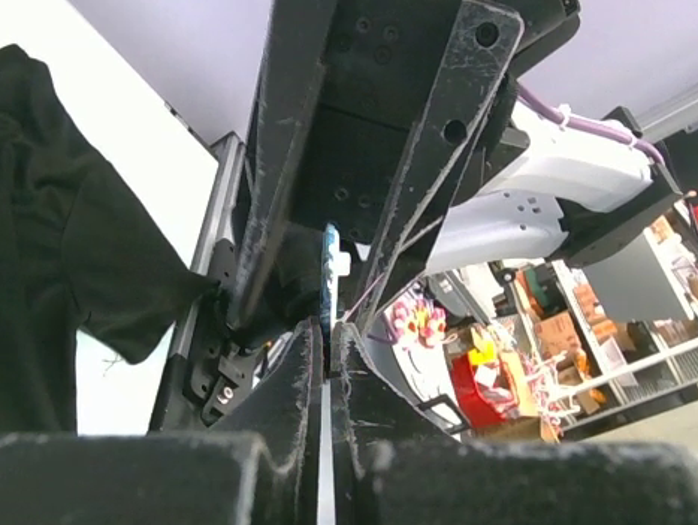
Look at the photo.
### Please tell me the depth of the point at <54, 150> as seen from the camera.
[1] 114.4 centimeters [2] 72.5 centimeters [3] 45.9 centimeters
[3] 45.9 centimeters

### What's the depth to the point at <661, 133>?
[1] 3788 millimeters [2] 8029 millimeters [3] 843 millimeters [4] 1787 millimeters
[3] 843 millimeters

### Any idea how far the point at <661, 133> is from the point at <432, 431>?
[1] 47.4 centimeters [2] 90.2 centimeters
[2] 90.2 centimeters

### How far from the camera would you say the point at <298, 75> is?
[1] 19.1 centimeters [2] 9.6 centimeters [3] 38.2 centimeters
[1] 19.1 centimeters

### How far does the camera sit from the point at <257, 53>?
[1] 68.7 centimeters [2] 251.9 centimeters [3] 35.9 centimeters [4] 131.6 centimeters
[1] 68.7 centimeters

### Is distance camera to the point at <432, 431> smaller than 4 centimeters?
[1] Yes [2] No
[2] No

